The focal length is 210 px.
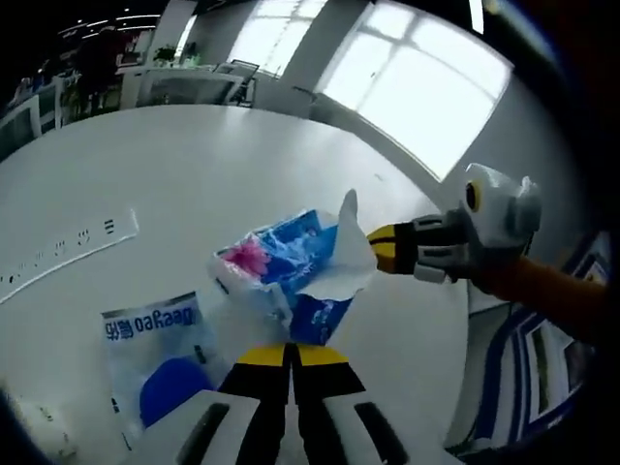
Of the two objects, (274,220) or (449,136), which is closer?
(274,220)

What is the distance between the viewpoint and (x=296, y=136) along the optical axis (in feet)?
1.94

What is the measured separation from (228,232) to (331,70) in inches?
107.42

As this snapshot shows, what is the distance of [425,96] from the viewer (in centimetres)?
135.2

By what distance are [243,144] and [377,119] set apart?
82.08 inches

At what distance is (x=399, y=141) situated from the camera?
1.79m

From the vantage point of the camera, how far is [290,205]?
34.8 centimetres

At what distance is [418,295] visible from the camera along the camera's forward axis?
0.34 meters

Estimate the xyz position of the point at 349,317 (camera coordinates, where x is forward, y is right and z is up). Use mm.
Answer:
(255, 63, -95)

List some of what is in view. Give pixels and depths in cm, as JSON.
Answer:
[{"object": "white table", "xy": [175, 184], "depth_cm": 27.5}]

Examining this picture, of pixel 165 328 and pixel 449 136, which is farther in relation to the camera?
pixel 449 136

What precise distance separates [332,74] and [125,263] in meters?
2.88

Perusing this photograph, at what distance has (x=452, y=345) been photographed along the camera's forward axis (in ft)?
0.98

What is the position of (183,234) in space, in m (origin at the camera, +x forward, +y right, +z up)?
(0.232, -0.151, 0.013)

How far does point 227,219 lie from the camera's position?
0.905ft

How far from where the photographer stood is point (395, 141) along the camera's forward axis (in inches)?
69.24

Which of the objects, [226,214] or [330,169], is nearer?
[226,214]

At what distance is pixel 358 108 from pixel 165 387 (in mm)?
2637
